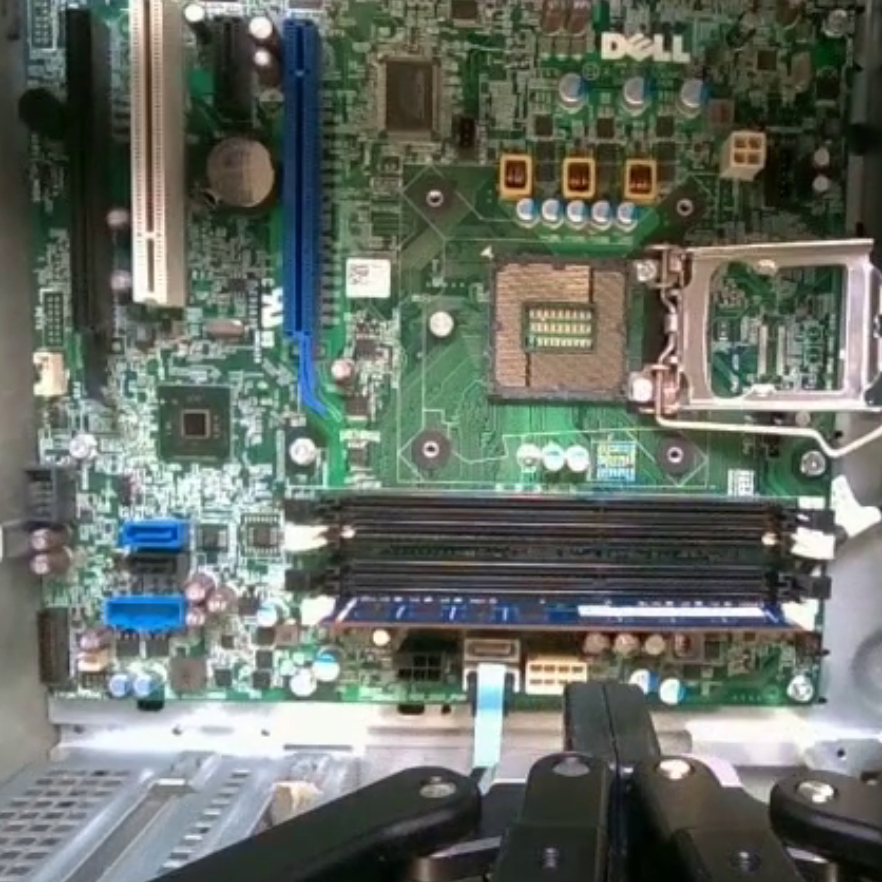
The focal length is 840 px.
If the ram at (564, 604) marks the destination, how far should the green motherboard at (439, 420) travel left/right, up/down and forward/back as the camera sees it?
right 1.5 in, down 2.2 in and back 0.2 in

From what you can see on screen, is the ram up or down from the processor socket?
down

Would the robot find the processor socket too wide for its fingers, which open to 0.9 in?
yes

